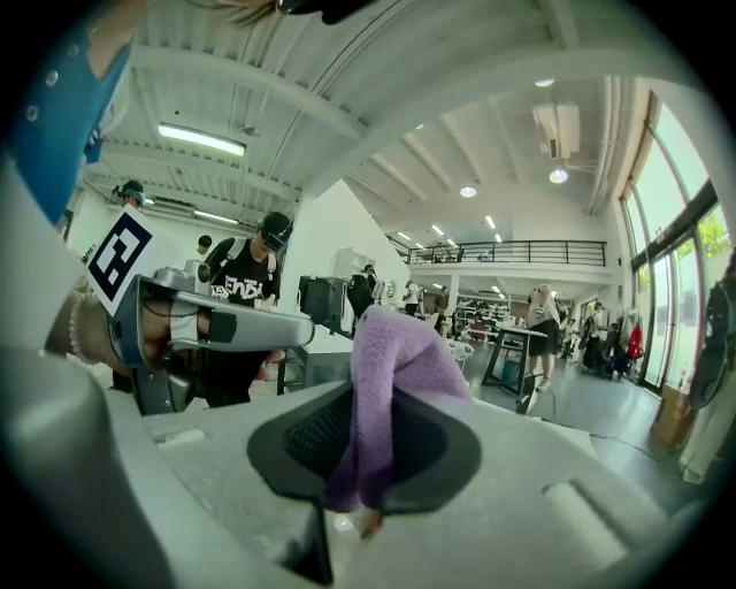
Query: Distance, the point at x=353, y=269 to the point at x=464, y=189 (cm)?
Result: 488.5 cm
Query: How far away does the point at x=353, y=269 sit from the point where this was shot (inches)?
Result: 157.6 in
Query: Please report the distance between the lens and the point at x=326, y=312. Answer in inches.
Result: 98.3 in
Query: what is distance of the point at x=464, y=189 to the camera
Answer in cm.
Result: 505.4 cm
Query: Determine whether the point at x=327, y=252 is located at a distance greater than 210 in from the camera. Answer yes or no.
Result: no
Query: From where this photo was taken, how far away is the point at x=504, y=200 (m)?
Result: 4.887 m
